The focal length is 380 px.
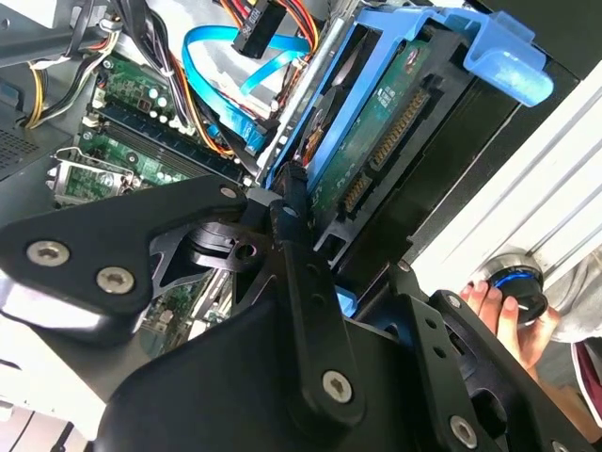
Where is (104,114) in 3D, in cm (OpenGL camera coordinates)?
(-16.0, 9.1, -30.5)

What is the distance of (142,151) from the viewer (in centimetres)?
34.5

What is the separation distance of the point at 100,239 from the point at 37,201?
0.34 meters

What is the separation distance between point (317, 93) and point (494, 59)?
0.371ft

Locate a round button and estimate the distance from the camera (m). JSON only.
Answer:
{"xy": [516, 283], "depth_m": 0.403}

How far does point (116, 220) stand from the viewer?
0.08 metres

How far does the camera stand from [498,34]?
0.09 metres

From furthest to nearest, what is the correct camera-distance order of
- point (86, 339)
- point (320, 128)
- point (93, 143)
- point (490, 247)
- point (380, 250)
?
point (490, 247), point (93, 143), point (320, 128), point (380, 250), point (86, 339)

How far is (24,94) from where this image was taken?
0.34 metres

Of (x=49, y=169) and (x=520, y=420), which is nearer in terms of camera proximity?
(x=520, y=420)

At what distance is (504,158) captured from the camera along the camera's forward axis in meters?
0.18

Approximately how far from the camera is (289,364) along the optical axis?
67mm

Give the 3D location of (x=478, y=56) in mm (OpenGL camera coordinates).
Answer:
(44, 41, -91)

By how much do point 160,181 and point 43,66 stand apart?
0.475 feet

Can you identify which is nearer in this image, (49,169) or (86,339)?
(86,339)

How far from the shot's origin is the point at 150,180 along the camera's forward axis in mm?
370

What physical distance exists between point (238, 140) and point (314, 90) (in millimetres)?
104

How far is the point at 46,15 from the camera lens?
6.57 inches
